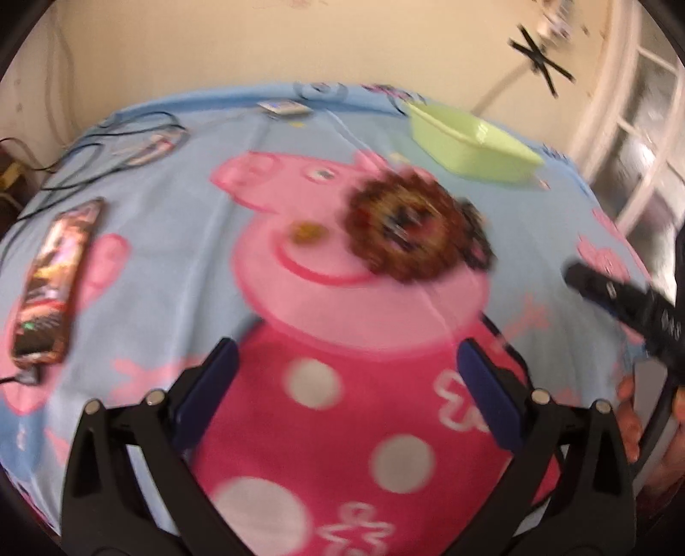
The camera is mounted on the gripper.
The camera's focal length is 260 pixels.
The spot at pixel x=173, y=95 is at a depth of 0.334 m.
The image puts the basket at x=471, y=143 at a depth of 0.231 m.
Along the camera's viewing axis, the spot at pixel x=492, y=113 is 0.445 m out.
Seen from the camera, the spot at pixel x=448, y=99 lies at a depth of 0.425 m.
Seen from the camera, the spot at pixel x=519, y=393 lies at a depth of 0.066 m.
